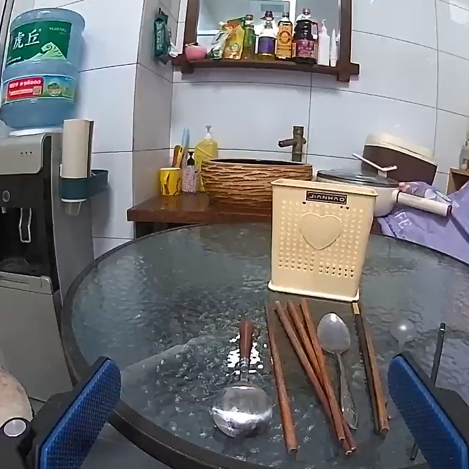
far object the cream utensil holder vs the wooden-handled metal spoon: the cream utensil holder
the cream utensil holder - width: 13.0 centimeters
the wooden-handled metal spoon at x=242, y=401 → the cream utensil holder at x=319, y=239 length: 25.5 centimeters
